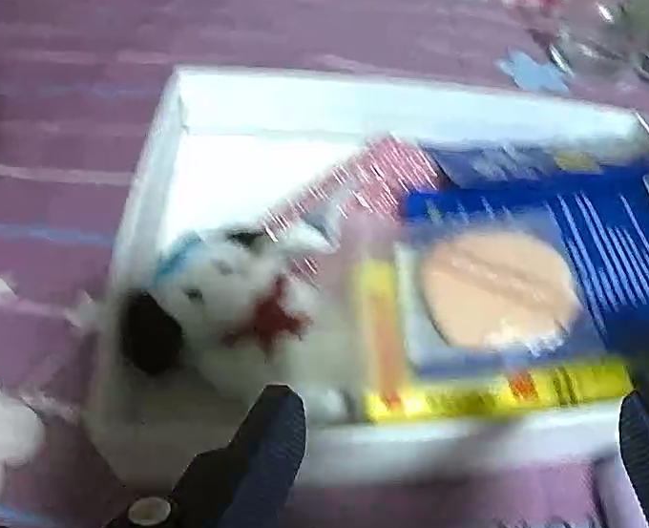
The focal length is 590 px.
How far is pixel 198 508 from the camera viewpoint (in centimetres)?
8.1

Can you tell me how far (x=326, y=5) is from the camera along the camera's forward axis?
453 millimetres

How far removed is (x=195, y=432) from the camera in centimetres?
15.6

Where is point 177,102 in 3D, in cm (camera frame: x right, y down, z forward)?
(-7.6, -7.9, 28.1)

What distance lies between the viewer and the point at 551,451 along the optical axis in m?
0.18

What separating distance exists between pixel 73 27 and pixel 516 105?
0.34 metres

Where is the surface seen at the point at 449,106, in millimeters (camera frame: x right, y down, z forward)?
(65, -85, 301)

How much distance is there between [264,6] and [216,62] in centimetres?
10.2

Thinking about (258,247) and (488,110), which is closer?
(258,247)

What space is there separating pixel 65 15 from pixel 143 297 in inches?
13.49

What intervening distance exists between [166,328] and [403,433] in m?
0.08

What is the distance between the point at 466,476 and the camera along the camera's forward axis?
0.622 ft

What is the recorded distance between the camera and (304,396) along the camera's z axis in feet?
0.58

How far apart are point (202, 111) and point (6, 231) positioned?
0.12 metres

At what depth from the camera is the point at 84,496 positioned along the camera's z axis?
0.577ft

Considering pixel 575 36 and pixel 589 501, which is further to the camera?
pixel 575 36

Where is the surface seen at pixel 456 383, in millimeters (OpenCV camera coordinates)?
(41, 38, 178)

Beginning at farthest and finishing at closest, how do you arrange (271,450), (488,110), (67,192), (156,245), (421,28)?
(421,28) > (488,110) > (67,192) > (156,245) > (271,450)

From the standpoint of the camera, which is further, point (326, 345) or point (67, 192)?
point (67, 192)

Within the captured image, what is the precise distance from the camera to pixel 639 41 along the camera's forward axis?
1.241 feet

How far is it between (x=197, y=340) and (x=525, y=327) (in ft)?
0.34

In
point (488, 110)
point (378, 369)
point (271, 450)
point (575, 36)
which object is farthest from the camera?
point (575, 36)

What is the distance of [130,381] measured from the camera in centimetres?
19.2
